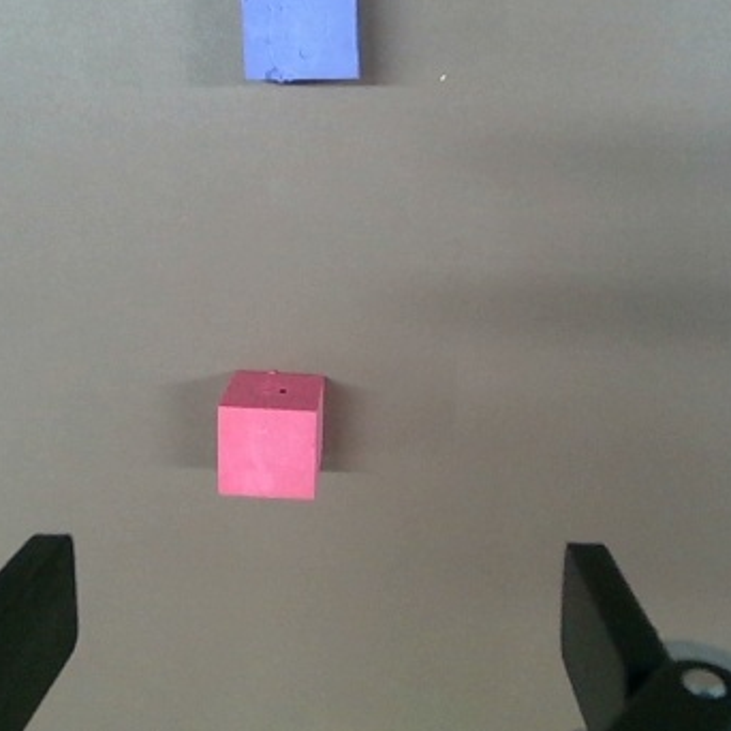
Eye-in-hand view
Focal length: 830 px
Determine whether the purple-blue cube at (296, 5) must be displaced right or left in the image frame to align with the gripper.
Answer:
Right.
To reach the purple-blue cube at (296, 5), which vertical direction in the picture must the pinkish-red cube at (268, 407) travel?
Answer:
Up.
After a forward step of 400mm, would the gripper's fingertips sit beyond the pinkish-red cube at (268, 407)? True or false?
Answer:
True.
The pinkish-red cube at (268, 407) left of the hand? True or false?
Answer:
True.
